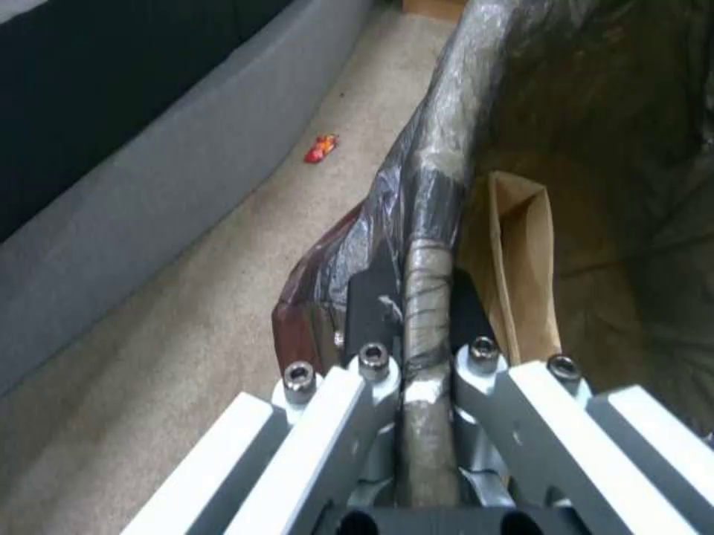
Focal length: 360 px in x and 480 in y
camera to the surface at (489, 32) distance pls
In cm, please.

10

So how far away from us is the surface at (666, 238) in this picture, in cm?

21

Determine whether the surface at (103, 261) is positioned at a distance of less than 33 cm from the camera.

Nope.

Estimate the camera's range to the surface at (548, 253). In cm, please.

21

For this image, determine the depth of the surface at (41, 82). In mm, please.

340

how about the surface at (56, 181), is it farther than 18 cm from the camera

Yep.

